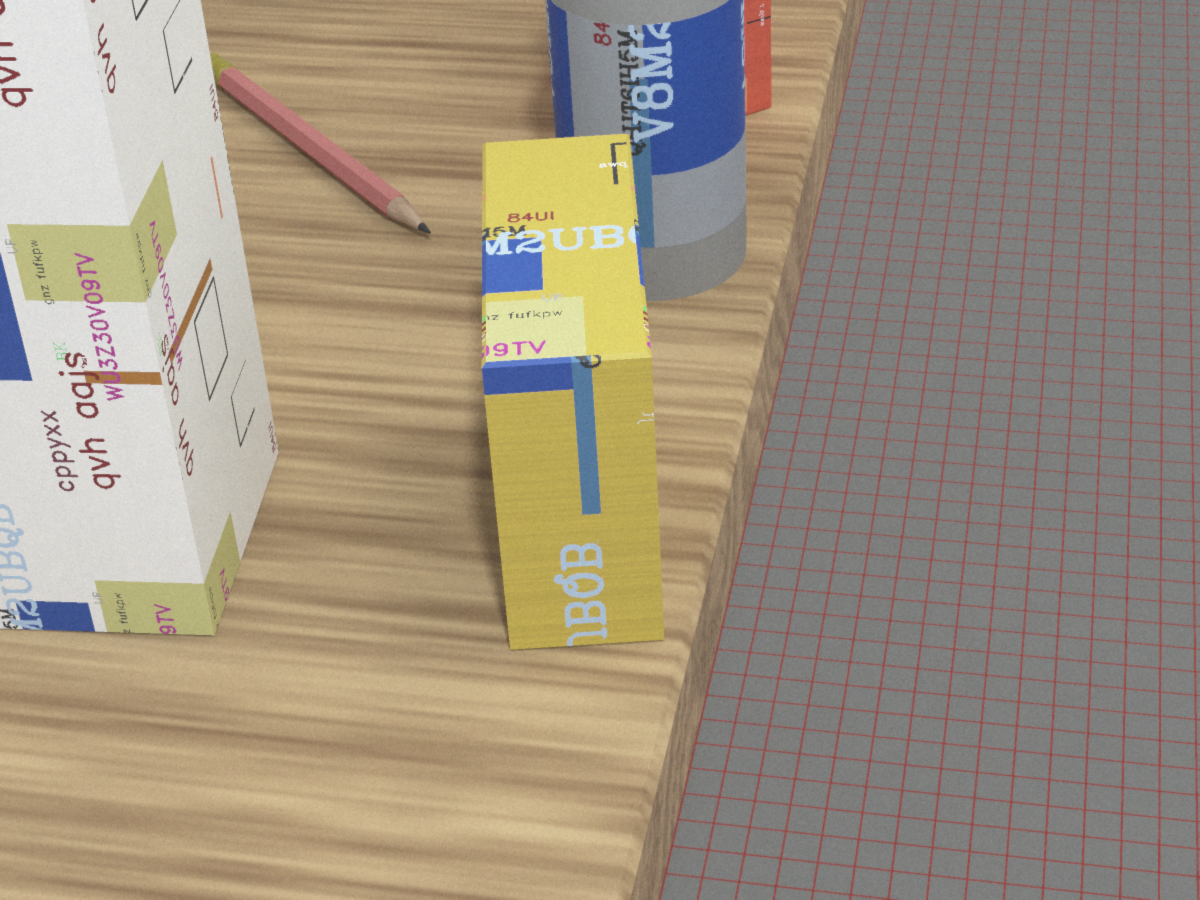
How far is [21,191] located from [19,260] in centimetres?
1.5

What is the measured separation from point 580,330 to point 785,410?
1.24m

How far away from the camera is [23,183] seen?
1.277 feet

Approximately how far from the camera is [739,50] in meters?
0.51

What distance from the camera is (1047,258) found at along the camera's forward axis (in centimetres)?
177.6

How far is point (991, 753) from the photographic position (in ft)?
4.45

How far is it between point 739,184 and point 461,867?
199mm

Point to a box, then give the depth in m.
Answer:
(570, 393), 0.406 m

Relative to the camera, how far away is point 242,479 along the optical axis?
1.536 feet

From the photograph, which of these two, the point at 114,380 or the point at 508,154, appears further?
the point at 508,154

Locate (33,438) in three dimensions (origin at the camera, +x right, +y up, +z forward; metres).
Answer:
(-0.106, 0.002, 0.424)

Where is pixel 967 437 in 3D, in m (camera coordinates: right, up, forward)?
(0.259, 0.009, 1.600)

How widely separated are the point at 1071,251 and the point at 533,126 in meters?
1.24

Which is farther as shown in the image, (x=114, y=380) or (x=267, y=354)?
(x=267, y=354)

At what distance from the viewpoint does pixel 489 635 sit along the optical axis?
0.45m

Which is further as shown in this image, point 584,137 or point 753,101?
point 753,101

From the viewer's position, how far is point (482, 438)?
0.50 m

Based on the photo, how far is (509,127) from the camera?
1.993ft
